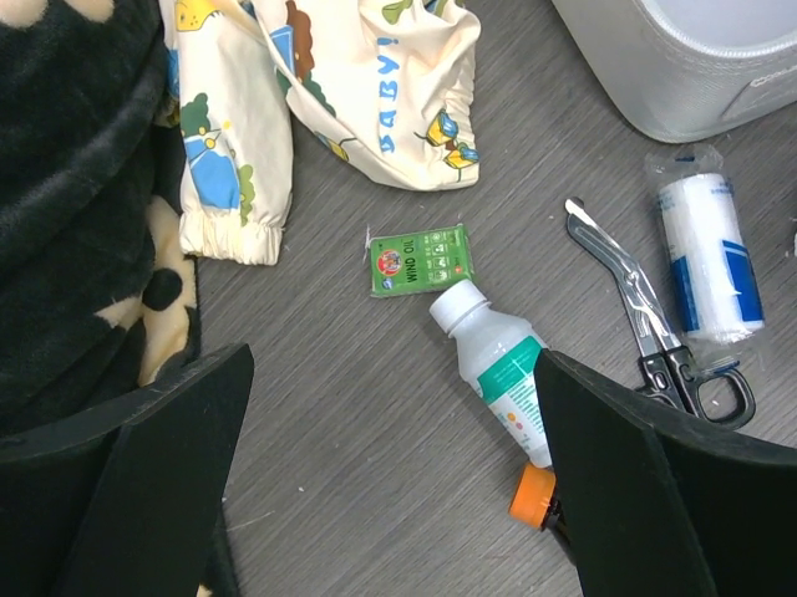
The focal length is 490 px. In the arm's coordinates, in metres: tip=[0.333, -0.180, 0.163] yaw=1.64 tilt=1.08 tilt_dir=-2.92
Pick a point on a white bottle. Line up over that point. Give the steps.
White bottle: at (499, 347)
Where the gripper would land: (460, 371)
Gap right in the picture ≈ 0.027 m
Gap up in the picture ≈ 0.010 m
Picture right, in the arm's axes = (cos(yaw), sin(yaw)) = (cos(1.64), sin(1.64)) = (-0.069, 0.998)
Picture up, in the arm's axes = (-sin(yaw), cos(yaw)) = (-0.998, -0.069)
Move = gap right × picture right + gap up × picture up = 0.027 × (-0.069, 0.998) + 0.010 × (-0.998, -0.069) = (-0.012, 0.026) m
Target = tip + move = (0.333, -0.180) + (-0.012, 0.026) = (0.321, -0.154) m
Distance to move = √((-0.012)² + 0.026²) = 0.029 m
Lined up before the move (within 0.02 m)? 0.029 ≥ 0.02, so no
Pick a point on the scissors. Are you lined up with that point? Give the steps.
Scissors: at (674, 376)
Where the gripper would land: (460, 371)
Gap right in the picture ≈ 0.113 m
Gap up in the picture ≈ -0.003 m
Picture right, in the arm's axes = (cos(yaw), sin(yaw)) = (cos(1.64), sin(1.64)) = (-0.069, 0.998)
Picture up, in the arm's axes = (-sin(yaw), cos(yaw)) = (-0.998, -0.069)
Move = gap right × picture right + gap up × picture up = 0.113 × (-0.069, 0.998) + (-0.003) × (-0.998, -0.069) = (-0.005, 0.113) m
Target = tip + move = (0.333, -0.180) + (-0.005, 0.113) = (0.328, -0.067) m
Distance to move = √((-0.005)² + 0.113²) = 0.113 m
Lined up (within 0.02 m)? 0.113 ≥ 0.02, so no
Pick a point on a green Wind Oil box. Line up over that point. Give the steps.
Green Wind Oil box: at (421, 261)
Where the gripper would land: (460, 371)
Gap right in the picture ≈ -0.018 m
Gap up in the picture ≈ 0.062 m
Picture right, in the arm's axes = (cos(yaw), sin(yaw)) = (cos(1.64), sin(1.64)) = (-0.069, 0.998)
Picture up, in the arm's axes = (-sin(yaw), cos(yaw)) = (-0.998, -0.069)
Move = gap right × picture right + gap up × picture up = -0.018 × (-0.069, 0.998) + 0.062 × (-0.998, -0.069) = (-0.061, -0.022) m
Target = tip + move = (0.333, -0.180) + (-0.061, -0.022) = (0.272, -0.202) m
Distance to move = √((-0.061)² + (-0.022)²) = 0.065 m
Lined up before the move (within 0.02 m)? 0.065 ≥ 0.02, so no
